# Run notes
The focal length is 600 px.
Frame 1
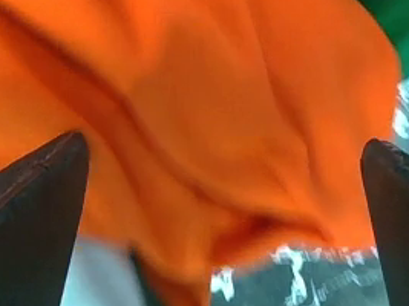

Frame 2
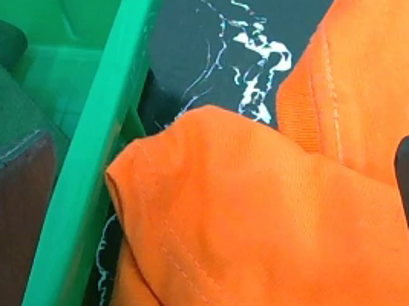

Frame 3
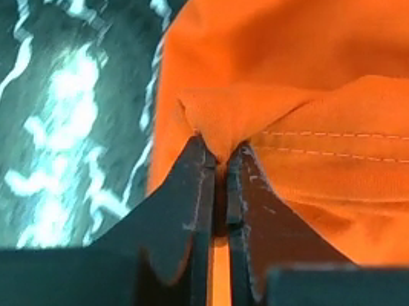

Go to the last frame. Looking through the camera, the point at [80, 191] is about 237 millimetres away.
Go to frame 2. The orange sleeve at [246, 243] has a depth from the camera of 207 millimetres.
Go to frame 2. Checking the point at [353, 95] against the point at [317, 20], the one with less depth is the point at [353, 95].
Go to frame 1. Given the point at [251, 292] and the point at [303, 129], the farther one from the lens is the point at [251, 292].
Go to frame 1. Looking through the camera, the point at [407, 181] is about 116 millimetres away.
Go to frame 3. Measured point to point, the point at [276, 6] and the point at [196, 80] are 38 millimetres apart.
